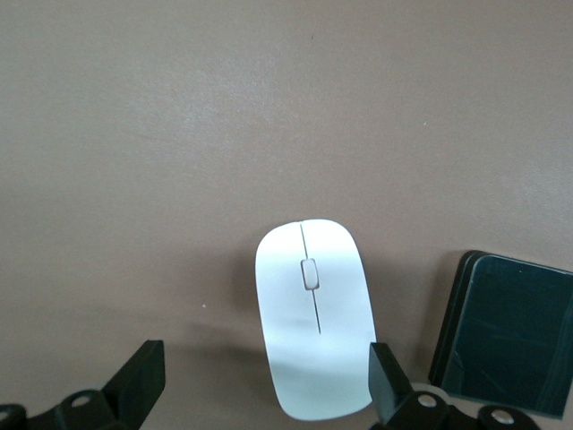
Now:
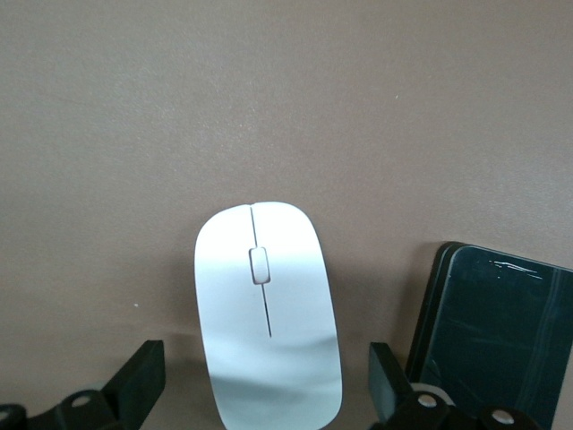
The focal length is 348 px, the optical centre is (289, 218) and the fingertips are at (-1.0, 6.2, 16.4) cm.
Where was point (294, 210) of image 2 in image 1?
[336, 226]
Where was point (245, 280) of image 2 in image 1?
[298, 286]
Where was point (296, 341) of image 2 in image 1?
[341, 337]
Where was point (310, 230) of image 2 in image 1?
[351, 243]
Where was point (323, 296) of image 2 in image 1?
[363, 299]
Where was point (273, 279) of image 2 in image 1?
[321, 286]
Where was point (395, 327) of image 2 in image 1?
[424, 323]
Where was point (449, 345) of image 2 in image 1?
[472, 340]
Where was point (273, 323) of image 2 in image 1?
[322, 322]
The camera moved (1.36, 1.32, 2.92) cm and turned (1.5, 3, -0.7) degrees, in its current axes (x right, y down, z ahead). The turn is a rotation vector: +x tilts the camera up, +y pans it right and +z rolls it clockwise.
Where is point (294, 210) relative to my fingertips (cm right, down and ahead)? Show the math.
Same point in image 1: (336, 226)
Lens distortion: small
Corrected for the turn = (336, 226) rotated by (-1.5, -3, 0.7) degrees = (317, 236)
Shift in y = 236 − 210 = 26 px
Pixels from centre = 236 − 218 = 18 px
Depth = (focal length × move down − pixels from centre × move ahead) ÷ shift = (348 × 1.32 − 18 × 2.92) ÷ 26 = (459.36 − 52.56) ÷ 26 = 406.8 ÷ 26 = 15.6 cm
Right of the camera = (x − centre x) × depth ÷ focal length = (294 − 289) × 15.6 ÷ 348 = 0.2 cm
Down from the camera = (y − centre y) × depth ÷ focal length = (210 − 218) × 15.6 ÷ 348 = -0.4 cm
From the fingertips = (right, down, depth) − fingertips = (0.2, -0.4, 15.6) − (-1.0, 6.2, 16.4) = (1.2, -6.6, -0.8) cm
If I closed now, would that point be between the fingertips? no
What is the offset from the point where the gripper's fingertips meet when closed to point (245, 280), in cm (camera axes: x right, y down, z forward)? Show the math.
Same point in image 1: (298, 286)
Lens distortion: small
Corrected for the turn = (298, 286) rotated by (-1.5, -3, 0.7) degrees = (279, 296)
Shift in x = 279 − 245 = 34 px
Pixels from centre = 279 − 289 = -10 px
Depth = (focal length × move right − pixels from centre × move ahead) ÷ shift = (348 × 1.36 − (-10) × 2.92) ÷ 34 = (473.28 − (-29.2)) ÷ 34 = 502.48 ÷ 34 = 14.8 cm
Right of the camera = (x − centre x) × depth ÷ focal length = (245 − 289) × 14.8 ÷ 348 = -1.9 cm
Down from the camera = (y − centre y) × depth ÷ focal length = (280 − 218) × 14.8 ÷ 348 = 2.6 cm
From the fingertips = (right, down, depth) − fingertips = (-1.9, 2.6, 14.8) − (-1.0, 6.2, 16.4) = (-0.9, -3.6, -1.6) cm
If I closed now, would that point be between the fingertips? no
